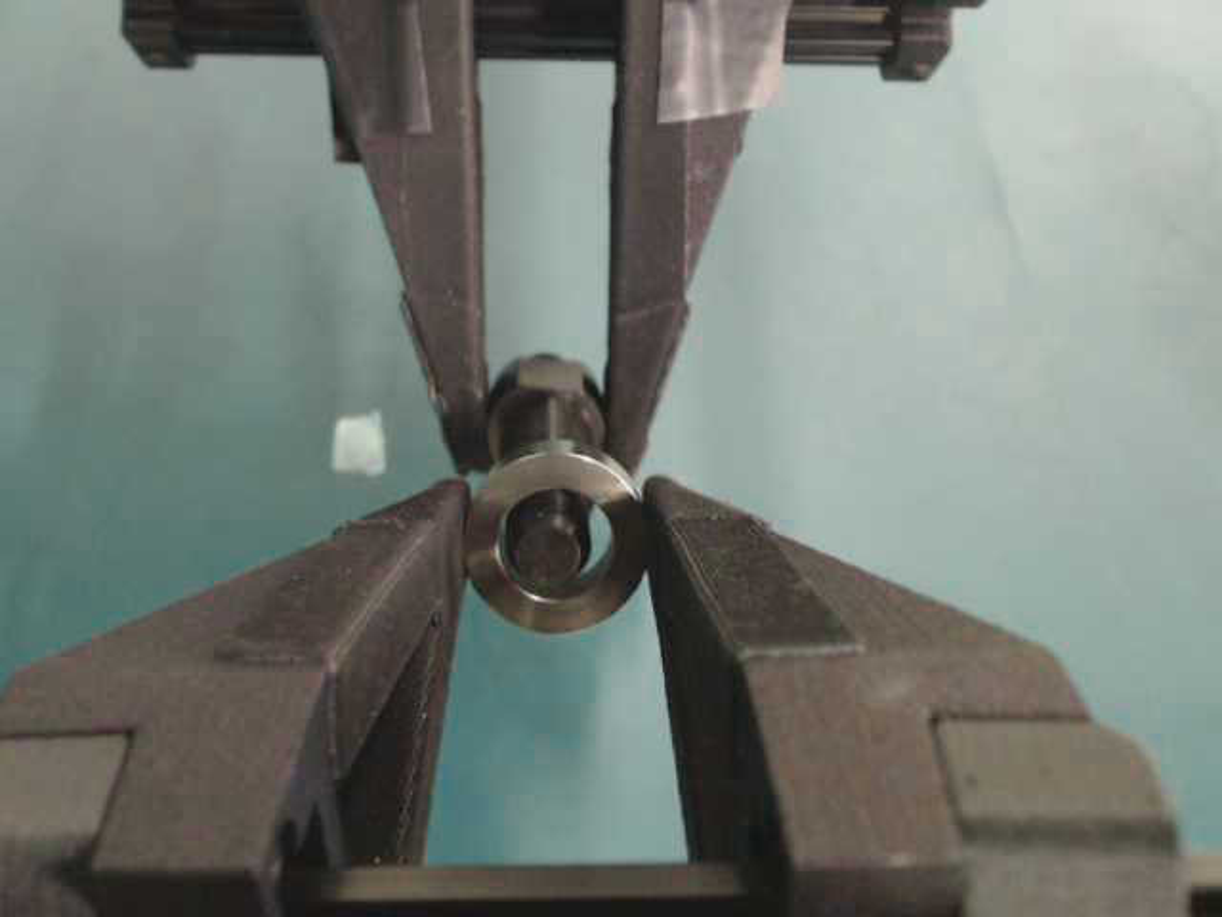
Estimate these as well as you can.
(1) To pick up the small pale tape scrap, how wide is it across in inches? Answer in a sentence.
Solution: For the small pale tape scrap, the width is 0.5 inches.
